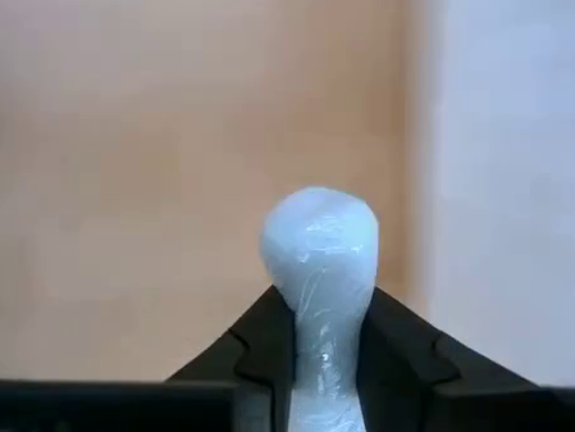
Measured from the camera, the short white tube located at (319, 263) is 84 mm away.
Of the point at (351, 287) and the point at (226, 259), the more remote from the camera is the point at (226, 259).
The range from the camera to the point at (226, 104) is 205 mm.
